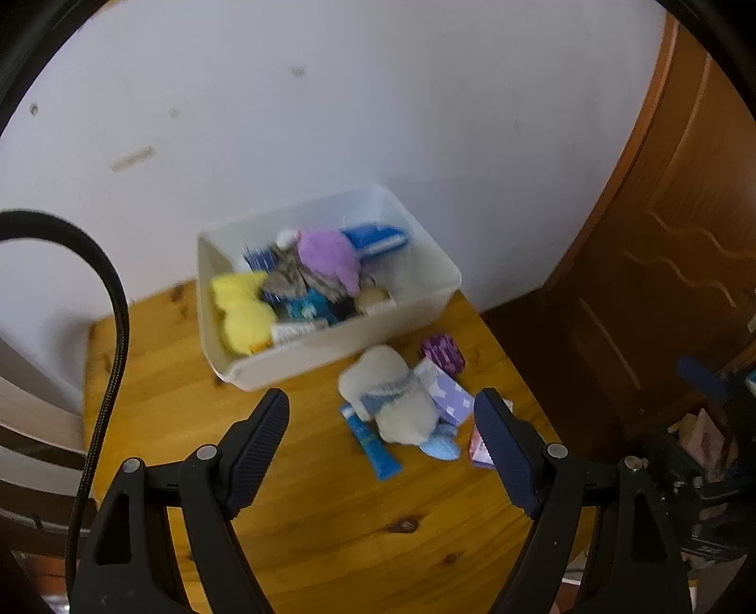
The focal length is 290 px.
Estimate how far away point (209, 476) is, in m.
0.06
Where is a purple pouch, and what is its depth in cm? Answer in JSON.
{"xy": [442, 352], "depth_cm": 34.7}
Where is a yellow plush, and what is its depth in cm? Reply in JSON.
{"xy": [241, 312], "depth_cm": 31.3}
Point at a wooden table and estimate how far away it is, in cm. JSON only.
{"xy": [307, 510], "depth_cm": 24.9}
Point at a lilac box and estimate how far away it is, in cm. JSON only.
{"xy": [449, 397], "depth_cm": 29.8}
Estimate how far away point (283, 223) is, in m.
0.40
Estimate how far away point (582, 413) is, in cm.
100.7
